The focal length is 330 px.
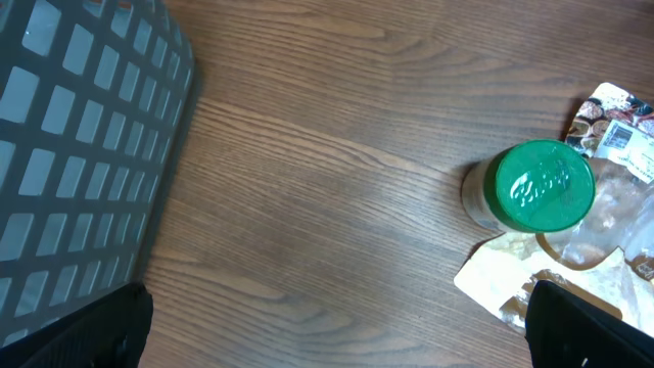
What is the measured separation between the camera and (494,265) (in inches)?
11.84

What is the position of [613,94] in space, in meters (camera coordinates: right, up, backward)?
(0.267, 0.085, -0.307)

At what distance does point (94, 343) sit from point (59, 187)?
16.5cm

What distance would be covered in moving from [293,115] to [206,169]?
0.349 ft

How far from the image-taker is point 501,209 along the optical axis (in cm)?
22.8

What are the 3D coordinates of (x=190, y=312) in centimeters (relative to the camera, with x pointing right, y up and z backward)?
(-13.7, -12.7, -33.0)

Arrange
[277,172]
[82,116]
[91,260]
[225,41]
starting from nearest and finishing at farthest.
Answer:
[82,116]
[91,260]
[277,172]
[225,41]

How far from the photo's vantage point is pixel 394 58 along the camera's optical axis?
13.21 inches

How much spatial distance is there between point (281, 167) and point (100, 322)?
26.6cm

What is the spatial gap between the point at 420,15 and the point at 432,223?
21.1 cm

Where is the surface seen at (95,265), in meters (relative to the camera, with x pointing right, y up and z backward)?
(-0.171, -0.059, -0.242)

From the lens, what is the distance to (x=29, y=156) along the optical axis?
0.560 ft

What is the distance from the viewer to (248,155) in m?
0.34

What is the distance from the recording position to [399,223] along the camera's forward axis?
31.6cm

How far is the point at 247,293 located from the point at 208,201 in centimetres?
10.1

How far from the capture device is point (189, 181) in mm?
345

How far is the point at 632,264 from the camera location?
29.0 cm

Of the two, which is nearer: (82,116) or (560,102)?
(82,116)

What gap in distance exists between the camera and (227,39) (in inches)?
14.15

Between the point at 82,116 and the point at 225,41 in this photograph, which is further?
the point at 225,41

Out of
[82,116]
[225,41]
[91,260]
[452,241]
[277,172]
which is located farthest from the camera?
[225,41]

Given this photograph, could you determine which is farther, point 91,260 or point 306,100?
point 306,100

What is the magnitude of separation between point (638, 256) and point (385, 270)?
22.1 centimetres
